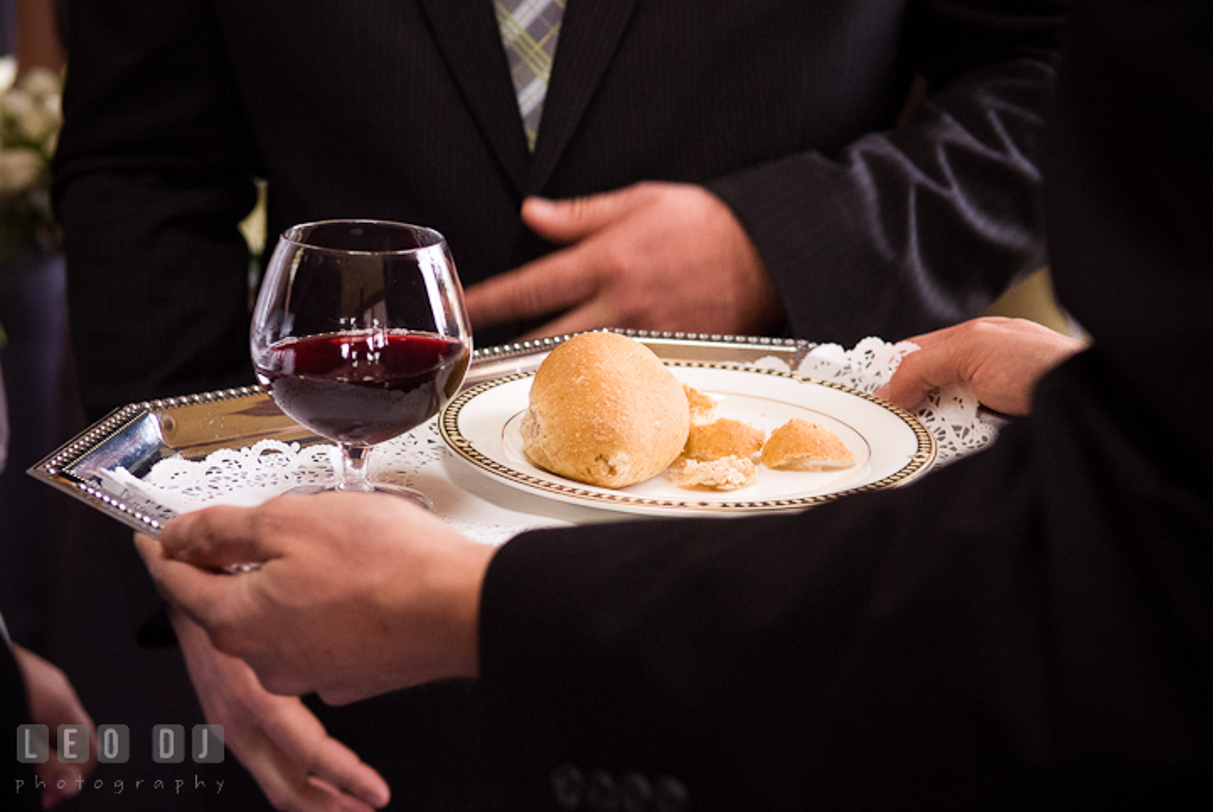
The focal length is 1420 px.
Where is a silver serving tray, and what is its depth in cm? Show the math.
Pixel: (263, 418)
Endpoints: (27, 472), (809, 344)
Size in pixels = sqrt((809 - 27)**2 + (472 - 344)**2) = 792 px
True size ~ 35.9 cm
Depth = focal length * true size / size in pixels = 1420 * 35.9 / 792 = 64.4 cm
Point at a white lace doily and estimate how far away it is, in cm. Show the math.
Pixel: (467, 507)
Endpoints: (117, 494), (972, 400)
Size in pixels = sqrt((972 - 117)**2 + (494 - 400)**2) = 860 px
True size ~ 37.8 cm
Depth = focal length * true size / size in pixels = 1420 * 37.8 / 860 = 62.4 cm
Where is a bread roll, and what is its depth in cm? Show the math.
Pixel: (605, 411)
Endpoints: (529, 406), (689, 418)
Size in pixels = sqrt((689 - 529)**2 + (418 - 406)**2) = 160 px
True size ~ 6.9 cm
Depth = focal length * true size / size in pixels = 1420 * 6.9 / 160 = 61.2 cm
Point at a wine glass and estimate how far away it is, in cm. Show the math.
Pixel: (361, 334)
Endpoints: (354, 219), (371, 489)
Size in pixels = sqrt((371 - 354)**2 + (489 - 219)**2) = 271 px
True size ~ 11.3 cm
Depth = focal length * true size / size in pixels = 1420 * 11.3 / 271 = 59.2 cm
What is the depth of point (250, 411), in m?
0.668
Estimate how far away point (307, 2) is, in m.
0.836
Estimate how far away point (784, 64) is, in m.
0.865
